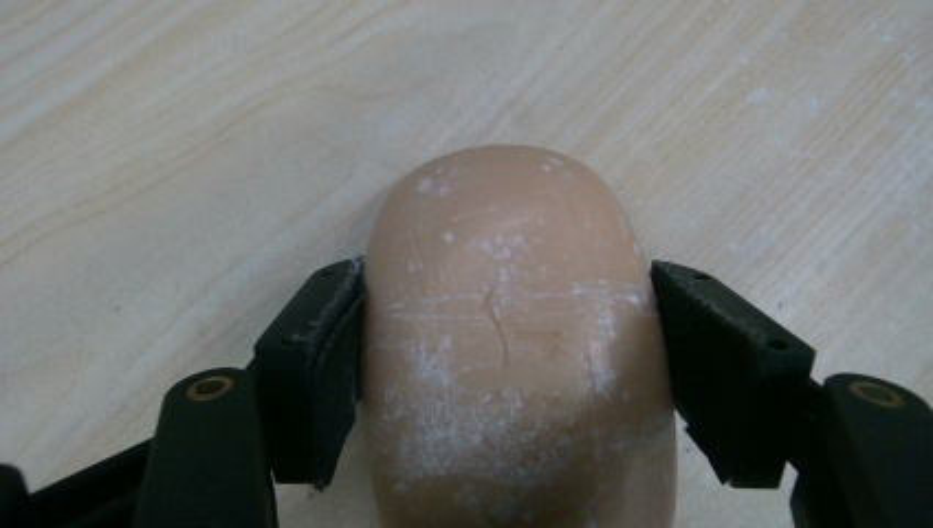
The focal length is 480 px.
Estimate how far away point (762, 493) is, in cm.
9.1
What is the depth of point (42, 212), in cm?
11.0
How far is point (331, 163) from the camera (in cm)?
11.6
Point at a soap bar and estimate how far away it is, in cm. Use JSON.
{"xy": [520, 412], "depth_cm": 7.2}
